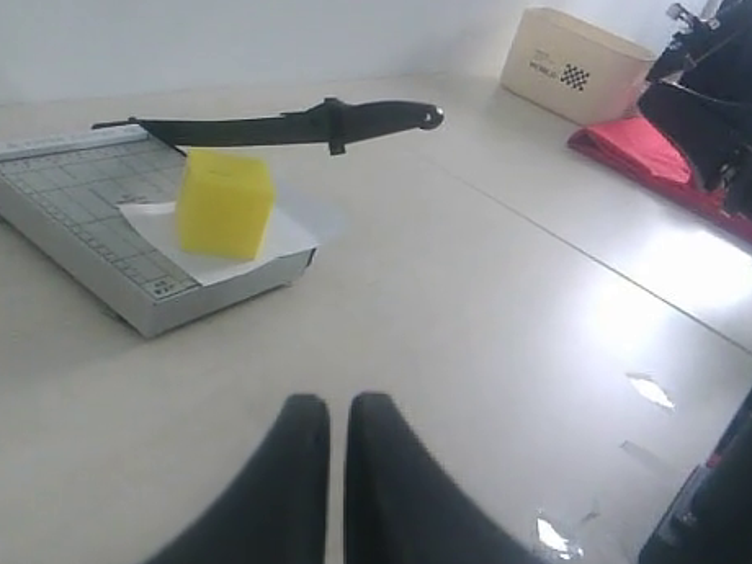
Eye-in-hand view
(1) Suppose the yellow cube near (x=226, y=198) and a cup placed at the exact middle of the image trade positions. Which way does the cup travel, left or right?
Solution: Left.
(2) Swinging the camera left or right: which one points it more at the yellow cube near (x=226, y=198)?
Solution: Left.
